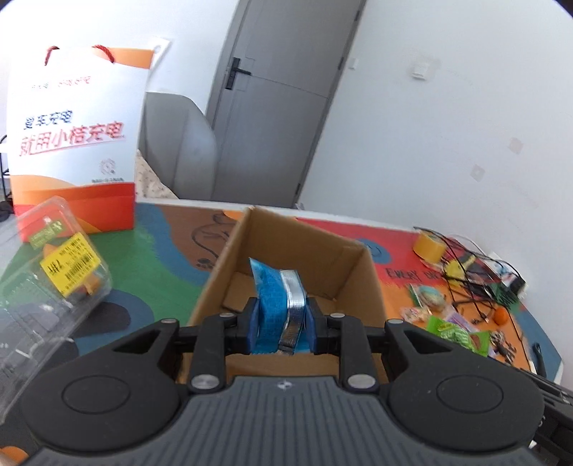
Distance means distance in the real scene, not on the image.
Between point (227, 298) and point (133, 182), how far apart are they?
210 mm

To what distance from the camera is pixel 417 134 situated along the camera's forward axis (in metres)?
1.07

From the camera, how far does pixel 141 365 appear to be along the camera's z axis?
0.199 feet

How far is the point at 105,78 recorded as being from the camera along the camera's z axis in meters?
0.22

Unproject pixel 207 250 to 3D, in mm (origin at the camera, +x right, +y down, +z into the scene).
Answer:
(-112, 15, 382)

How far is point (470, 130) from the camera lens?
79.4cm

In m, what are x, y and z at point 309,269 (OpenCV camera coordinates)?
(0.033, 0.037, 0.334)

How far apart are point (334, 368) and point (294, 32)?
6.361 feet

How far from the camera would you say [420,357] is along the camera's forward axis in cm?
6.6

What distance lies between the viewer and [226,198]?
202.8 centimetres

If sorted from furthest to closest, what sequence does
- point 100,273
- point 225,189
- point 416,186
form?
point 225,189
point 416,186
point 100,273

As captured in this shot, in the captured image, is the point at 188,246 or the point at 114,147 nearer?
the point at 114,147

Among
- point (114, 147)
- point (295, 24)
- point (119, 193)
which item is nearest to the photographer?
point (114, 147)

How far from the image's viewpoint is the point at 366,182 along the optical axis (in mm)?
1410

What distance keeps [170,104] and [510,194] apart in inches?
46.85

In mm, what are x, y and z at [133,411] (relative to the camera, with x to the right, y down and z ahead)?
(-34, 38, 43)

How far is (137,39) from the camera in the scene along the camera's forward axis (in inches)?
44.46

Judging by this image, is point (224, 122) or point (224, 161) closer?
point (224, 122)

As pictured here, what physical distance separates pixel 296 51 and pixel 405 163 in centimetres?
112.1

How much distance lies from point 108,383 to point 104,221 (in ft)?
1.18

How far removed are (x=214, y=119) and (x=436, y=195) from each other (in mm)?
1440

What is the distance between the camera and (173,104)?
2.474 ft
